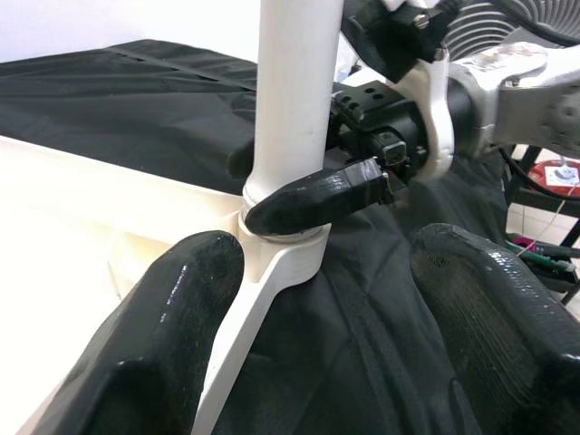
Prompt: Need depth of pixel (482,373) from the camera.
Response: about 7 centimetres

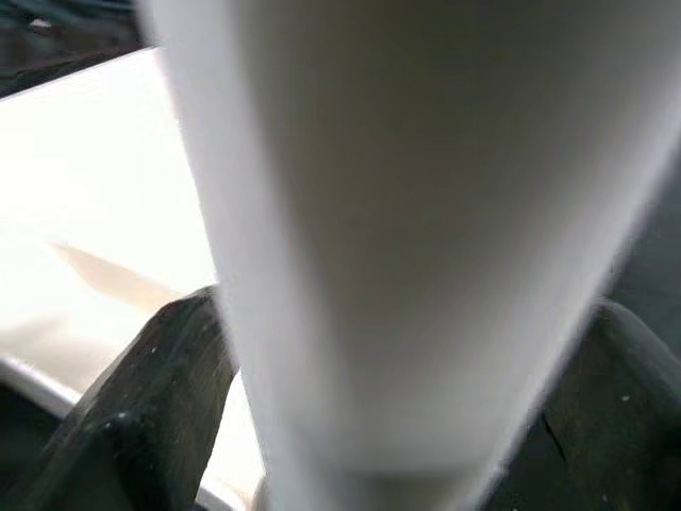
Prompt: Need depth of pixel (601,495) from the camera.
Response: about 7 centimetres

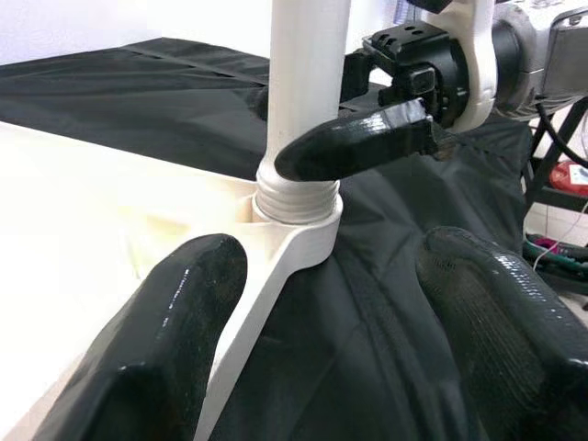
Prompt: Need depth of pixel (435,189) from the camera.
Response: about 30 centimetres

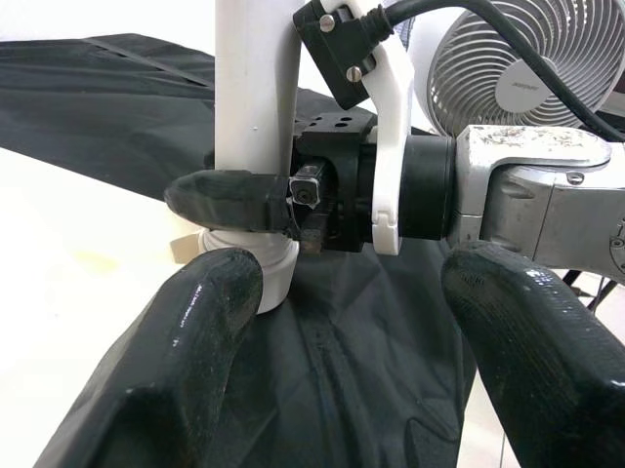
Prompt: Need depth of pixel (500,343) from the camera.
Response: about 7 centimetres

